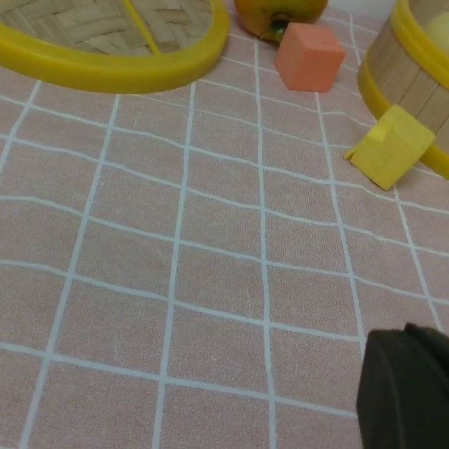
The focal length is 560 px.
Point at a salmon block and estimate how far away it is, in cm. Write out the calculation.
Pixel: (308, 60)
Opposite edges: (298, 89), (321, 25)
Apparent size = √((321 − 298)² + (89 − 25)²) = 68 px
Physical size ≈ 5.1 cm
Distance = focal length × physical size ÷ apparent size = 560 × 5.1 ÷ 68 = 42.0 cm
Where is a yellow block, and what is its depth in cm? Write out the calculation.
Pixel: (395, 144)
Opposite edges: (364, 174), (417, 121)
Apparent size = √((417 − 364)² + (174 − 121)²) = 75 px
Physical size ≈ 4.7 cm
Distance = focal length × physical size ÷ apparent size = 560 × 4.7 ÷ 75 = 35.1 cm
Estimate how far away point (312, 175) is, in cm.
35.9
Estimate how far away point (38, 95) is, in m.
0.336
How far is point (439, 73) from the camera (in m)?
0.379
